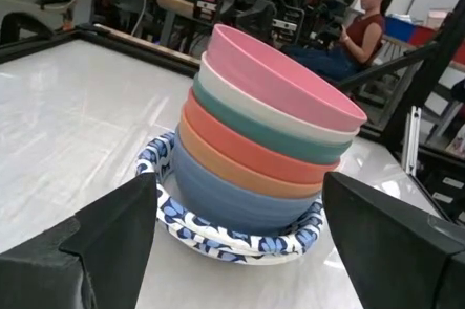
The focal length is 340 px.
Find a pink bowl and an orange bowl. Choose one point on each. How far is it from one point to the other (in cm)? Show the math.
Pink bowl: pixel (265, 73), depth ≈ 23.6 cm
Orange bowl: pixel (223, 167), depth ≈ 27.1 cm
Offset in the image plane ≈ 7.4 cm
Depth offset = 27.1 − 23.6 = 3.5 cm
Total distance = √(offset in the image plane² + depth offset²) = √(7.4² + 3.5²) = 8.2 cm
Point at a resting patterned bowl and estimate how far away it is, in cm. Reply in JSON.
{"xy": [225, 245], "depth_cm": 25.9}
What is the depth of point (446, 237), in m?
0.064
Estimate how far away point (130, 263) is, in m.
0.081
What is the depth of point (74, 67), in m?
0.639
